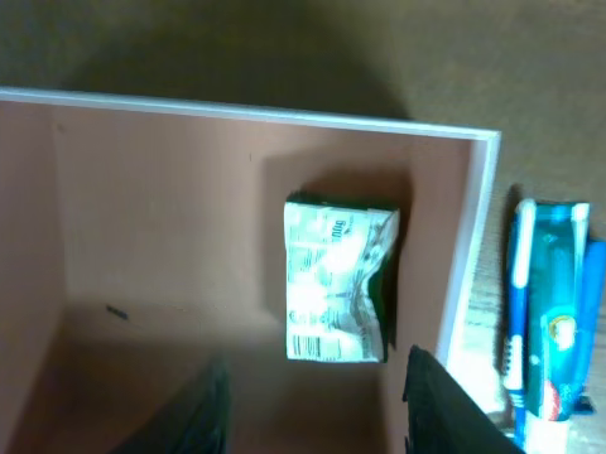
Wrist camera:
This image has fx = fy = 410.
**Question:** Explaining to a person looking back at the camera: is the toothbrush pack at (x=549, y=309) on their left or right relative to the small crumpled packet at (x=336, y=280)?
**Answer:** Left

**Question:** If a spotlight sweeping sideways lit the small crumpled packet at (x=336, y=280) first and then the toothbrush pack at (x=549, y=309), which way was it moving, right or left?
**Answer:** Right

